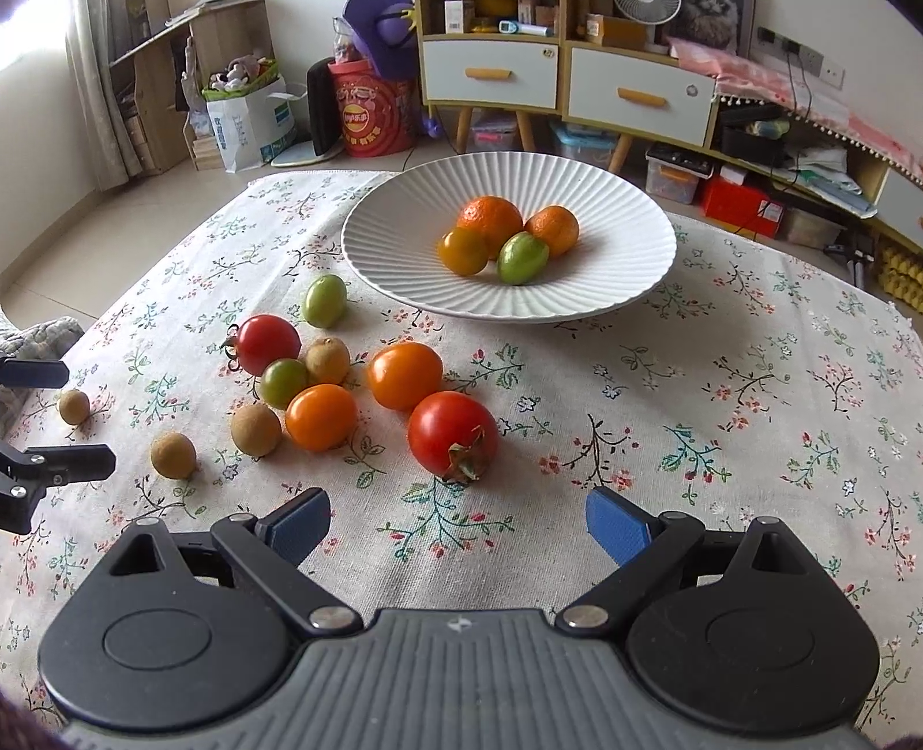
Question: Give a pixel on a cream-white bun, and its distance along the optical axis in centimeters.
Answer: No cream-white bun in view, so I can't say.

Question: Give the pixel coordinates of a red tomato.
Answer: (453, 435)

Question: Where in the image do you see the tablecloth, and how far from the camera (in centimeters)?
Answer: (720, 404), 20.6cm

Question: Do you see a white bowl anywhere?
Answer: Yes.

